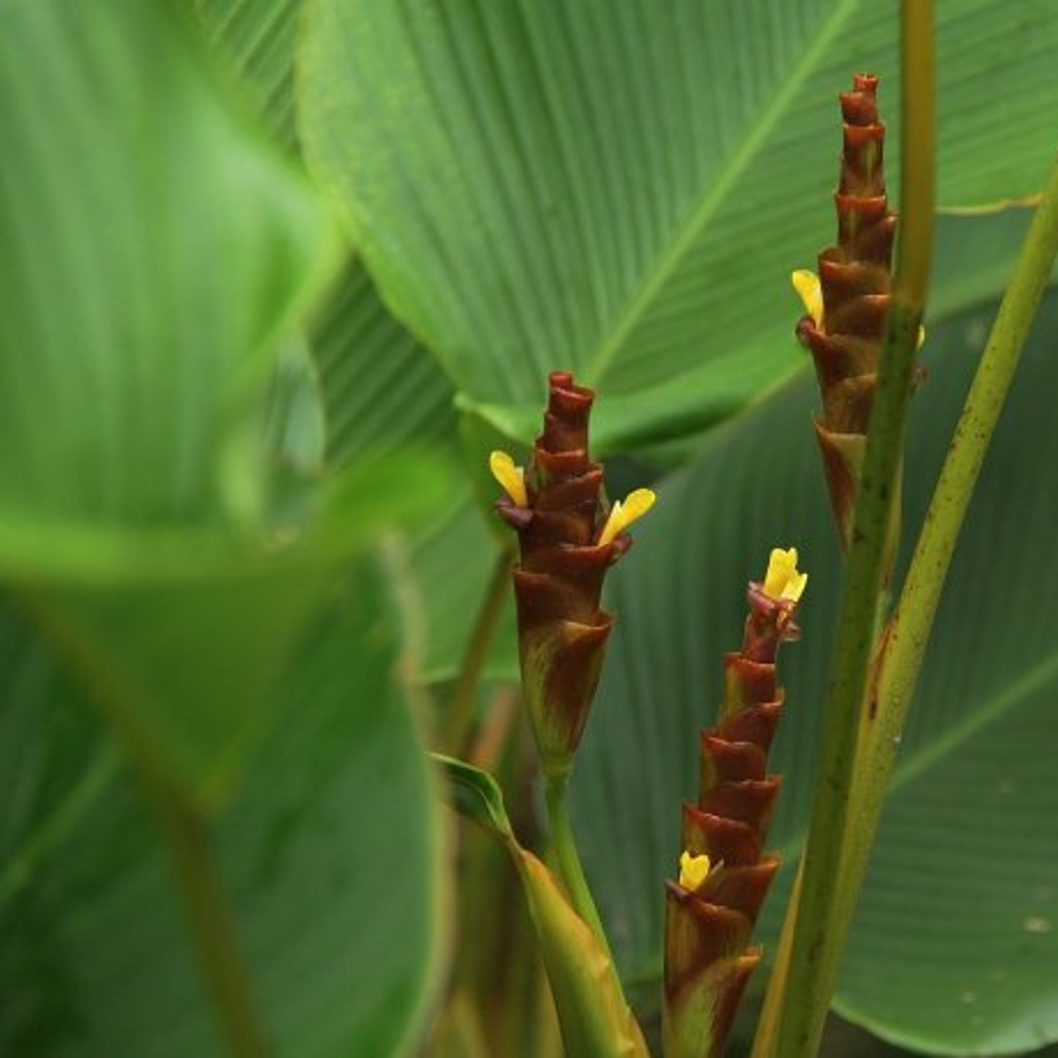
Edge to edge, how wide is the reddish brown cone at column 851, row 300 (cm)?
That'd be about 2.6 cm.
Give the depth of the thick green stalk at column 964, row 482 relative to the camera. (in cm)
That's 106.6 cm.
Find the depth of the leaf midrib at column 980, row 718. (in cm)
I'd estimate 139.6 cm.
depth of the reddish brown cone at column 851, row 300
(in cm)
Looks like 105.2 cm.
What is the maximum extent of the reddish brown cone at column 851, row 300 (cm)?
around 13.9 cm
